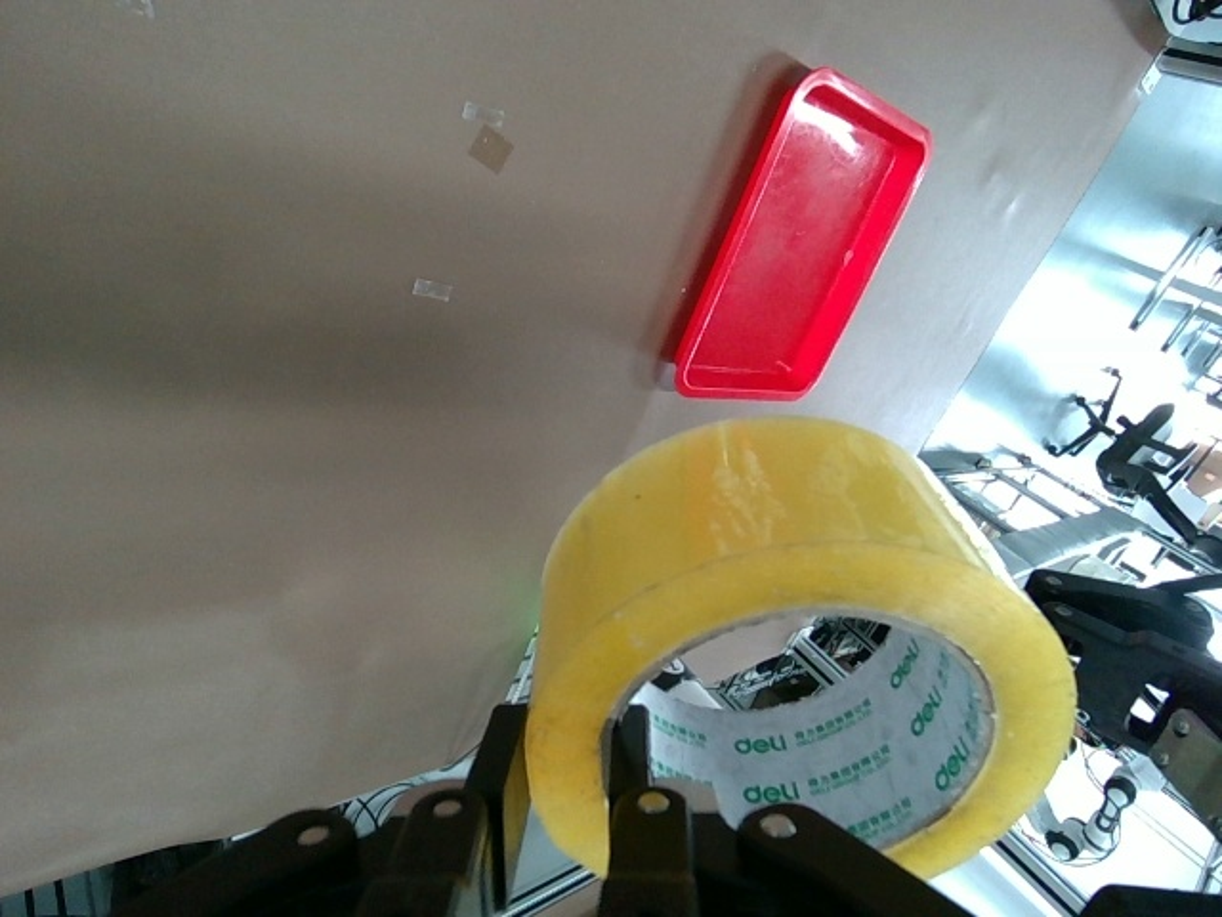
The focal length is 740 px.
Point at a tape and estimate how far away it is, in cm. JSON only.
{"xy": [739, 524], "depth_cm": 13.4}
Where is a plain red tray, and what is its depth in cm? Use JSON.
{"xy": [837, 170], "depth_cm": 79.3}
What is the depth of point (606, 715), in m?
0.141
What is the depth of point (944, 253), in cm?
104.0
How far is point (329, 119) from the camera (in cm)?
46.0
